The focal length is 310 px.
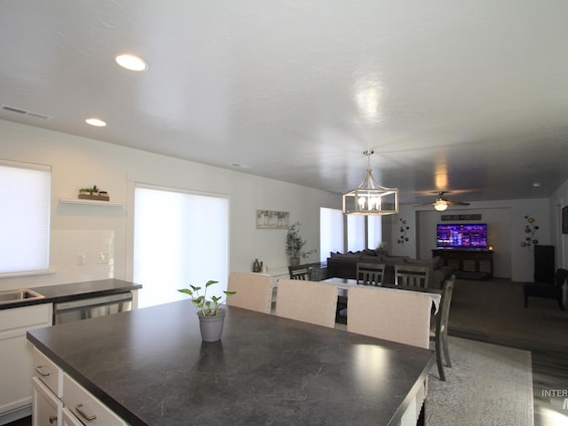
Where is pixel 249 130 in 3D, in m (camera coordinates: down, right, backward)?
(-0.82, -0.33, -3.06)

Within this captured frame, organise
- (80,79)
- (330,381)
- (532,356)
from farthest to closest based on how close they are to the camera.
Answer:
(532,356)
(80,79)
(330,381)

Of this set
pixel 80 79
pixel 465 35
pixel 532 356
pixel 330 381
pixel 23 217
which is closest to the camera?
pixel 330 381

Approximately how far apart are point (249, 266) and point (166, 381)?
173 inches

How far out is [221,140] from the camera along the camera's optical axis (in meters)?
3.43

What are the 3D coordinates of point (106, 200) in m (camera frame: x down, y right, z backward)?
(-0.14, -1.96, -3.52)

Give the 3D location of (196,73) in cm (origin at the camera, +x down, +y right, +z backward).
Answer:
(-87, -54, -196)

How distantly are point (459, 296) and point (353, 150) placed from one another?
5.15 m

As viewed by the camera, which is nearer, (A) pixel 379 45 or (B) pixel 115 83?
(A) pixel 379 45

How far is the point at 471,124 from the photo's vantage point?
2721 millimetres

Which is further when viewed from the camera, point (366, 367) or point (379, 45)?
point (379, 45)

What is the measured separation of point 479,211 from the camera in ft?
32.9

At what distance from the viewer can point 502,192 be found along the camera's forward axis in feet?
24.4

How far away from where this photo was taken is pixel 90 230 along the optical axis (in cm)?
346

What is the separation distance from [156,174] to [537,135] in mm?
4354

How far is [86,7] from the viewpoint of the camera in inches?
54.4

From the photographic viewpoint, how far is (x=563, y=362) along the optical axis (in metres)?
3.43

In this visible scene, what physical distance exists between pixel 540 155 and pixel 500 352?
252 cm

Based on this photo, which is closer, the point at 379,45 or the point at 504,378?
the point at 379,45

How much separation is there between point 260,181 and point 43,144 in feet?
10.7

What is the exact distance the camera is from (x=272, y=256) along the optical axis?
19.7ft

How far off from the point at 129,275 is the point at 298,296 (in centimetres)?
254

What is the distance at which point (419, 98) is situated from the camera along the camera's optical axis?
2.23m
